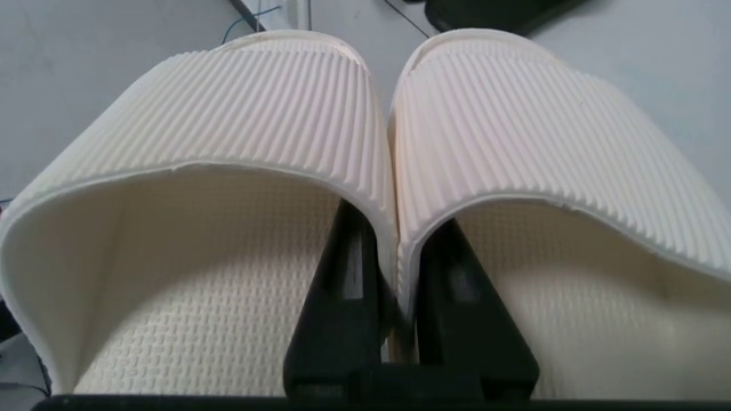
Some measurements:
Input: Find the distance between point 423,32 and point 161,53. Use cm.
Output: 143.6 cm.
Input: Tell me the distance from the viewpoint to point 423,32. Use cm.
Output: 33.5 cm.
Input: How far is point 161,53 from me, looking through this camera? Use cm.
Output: 142.6 cm.
